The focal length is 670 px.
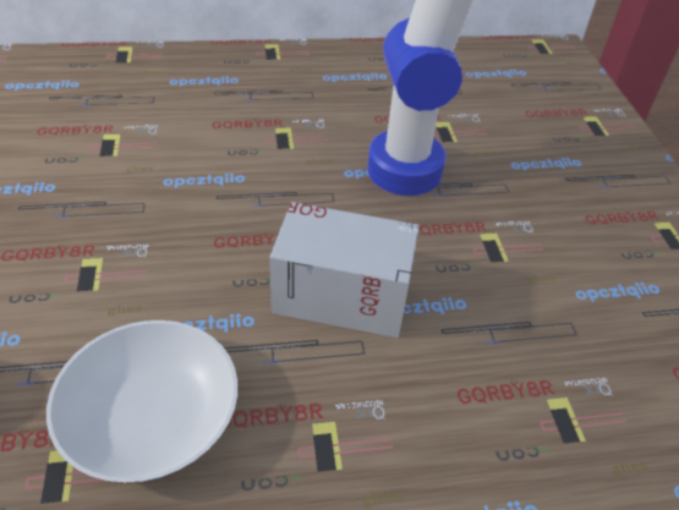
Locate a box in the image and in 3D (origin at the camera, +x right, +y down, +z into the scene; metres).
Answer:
[343, 268], at (0.003, 0.011, 0.544)

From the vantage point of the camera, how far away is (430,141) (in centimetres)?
69.8

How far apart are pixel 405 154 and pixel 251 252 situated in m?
0.19

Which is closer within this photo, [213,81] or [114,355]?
[114,355]

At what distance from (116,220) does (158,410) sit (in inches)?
9.01

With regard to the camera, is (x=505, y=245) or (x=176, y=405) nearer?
(x=176, y=405)

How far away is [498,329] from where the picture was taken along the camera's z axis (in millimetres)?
604

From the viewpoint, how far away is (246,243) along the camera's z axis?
661 mm

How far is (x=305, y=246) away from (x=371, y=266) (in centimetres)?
5.8

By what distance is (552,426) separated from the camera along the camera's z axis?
21.23 inches

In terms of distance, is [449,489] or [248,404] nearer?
[449,489]

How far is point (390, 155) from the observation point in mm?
713

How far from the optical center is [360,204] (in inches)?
27.93

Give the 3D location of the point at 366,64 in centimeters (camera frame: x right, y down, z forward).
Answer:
(3.7, -26.0, 90.6)

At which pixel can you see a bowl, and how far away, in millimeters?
(142,401), 531 millimeters

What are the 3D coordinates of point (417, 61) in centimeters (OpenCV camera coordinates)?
(7.1, -17.6, 60.7)

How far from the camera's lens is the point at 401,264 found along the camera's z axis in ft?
1.81

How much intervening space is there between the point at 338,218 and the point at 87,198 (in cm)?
28.2

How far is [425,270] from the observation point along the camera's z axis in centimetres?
64.9
